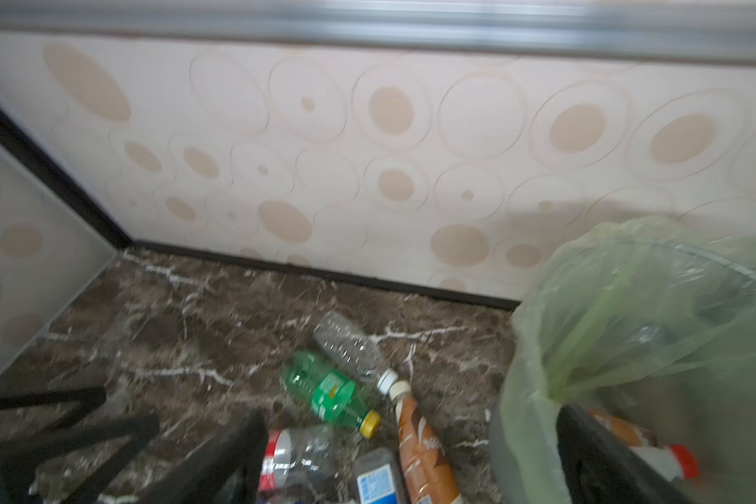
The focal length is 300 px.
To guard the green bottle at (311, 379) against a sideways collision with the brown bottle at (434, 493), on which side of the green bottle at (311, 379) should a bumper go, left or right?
Right.

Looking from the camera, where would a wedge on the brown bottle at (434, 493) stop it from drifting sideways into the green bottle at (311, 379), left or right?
Left.

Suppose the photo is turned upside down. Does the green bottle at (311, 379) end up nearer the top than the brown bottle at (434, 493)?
No.

